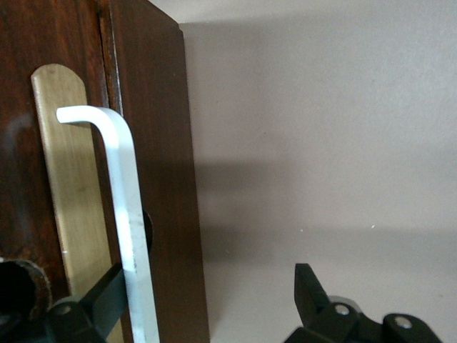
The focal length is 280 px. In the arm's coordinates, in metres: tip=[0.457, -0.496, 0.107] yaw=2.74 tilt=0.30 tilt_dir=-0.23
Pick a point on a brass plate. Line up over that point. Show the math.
Brass plate: at (71, 186)
Going straight down, the gripper lands at: (255, 220)
Error right in the image ≈ -0.060 m
Error up in the image ≈ 0.062 m
Image right, in the arm's axes = (cos(yaw), sin(yaw)) = (cos(2.74), sin(2.74)) = (-0.920, 0.391)
Image up, in the arm's axes = (-sin(yaw), cos(yaw)) = (-0.391, -0.920)
Move = error right * image right + error up * image up = -0.060 * (-0.920, 0.391) + 0.062 * (-0.391, -0.920) = (0.031, -0.081) m
New position = tip + move = (0.457, -0.496) + (0.031, -0.081) = (0.488, -0.577) m
Length of the move = sqrt(0.031^2 + (-0.081)^2) = 0.087 m
Lined up already (within 0.02 m)? 0.087 >= 0.02, so no
